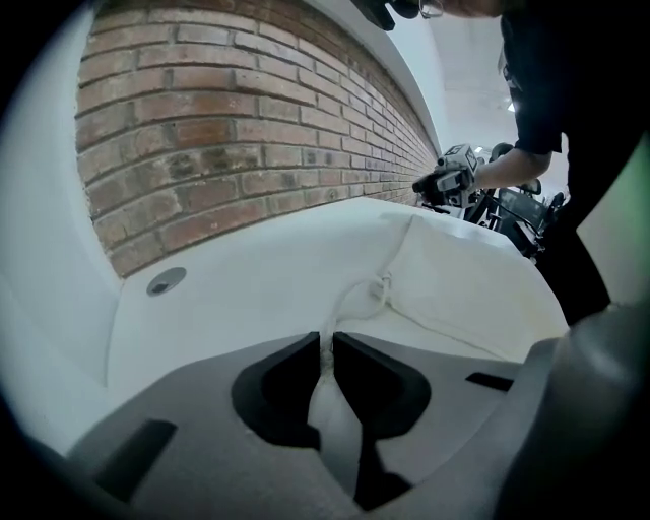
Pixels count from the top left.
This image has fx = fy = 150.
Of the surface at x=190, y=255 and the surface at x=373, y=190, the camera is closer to the surface at x=190, y=255.
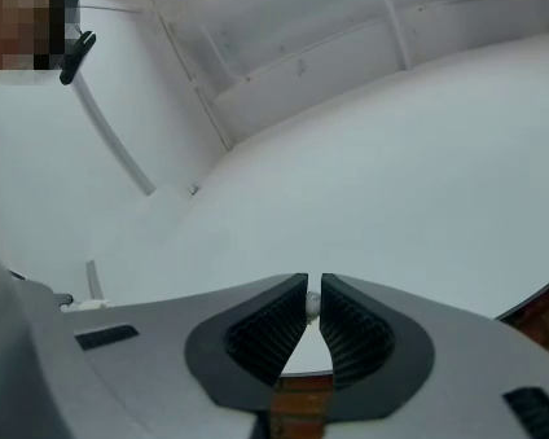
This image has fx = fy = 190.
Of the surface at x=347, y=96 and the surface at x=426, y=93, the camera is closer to the surface at x=426, y=93.
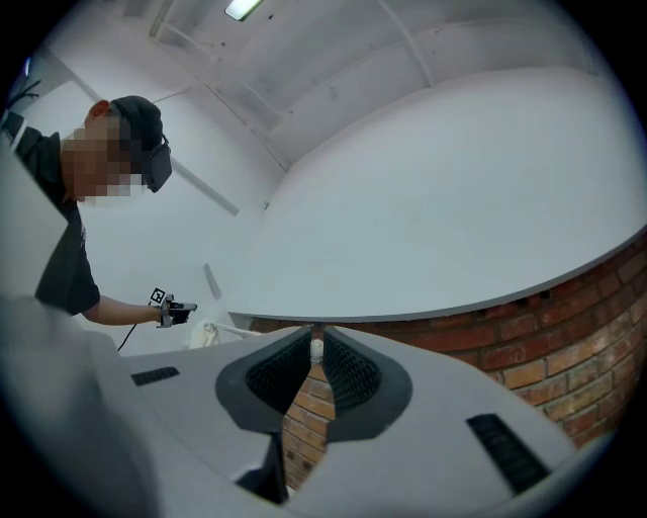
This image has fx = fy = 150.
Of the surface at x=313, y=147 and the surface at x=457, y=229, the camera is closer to the surface at x=457, y=229.
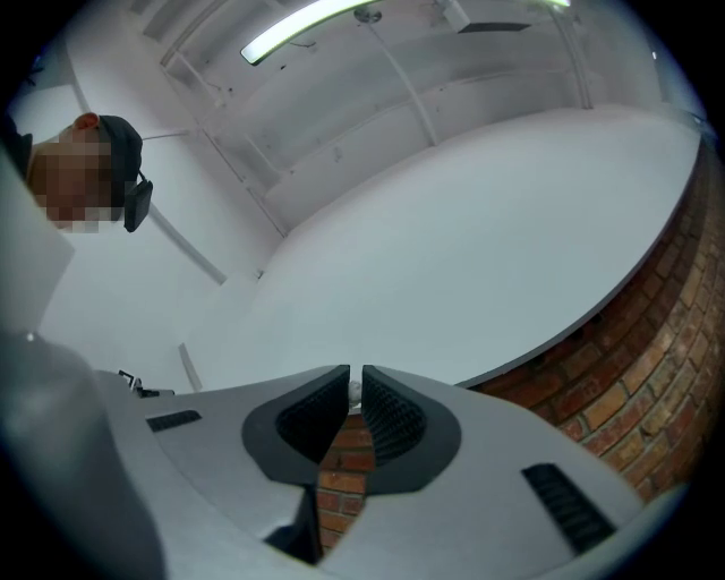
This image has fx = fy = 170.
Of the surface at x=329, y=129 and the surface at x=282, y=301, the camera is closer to the surface at x=282, y=301.
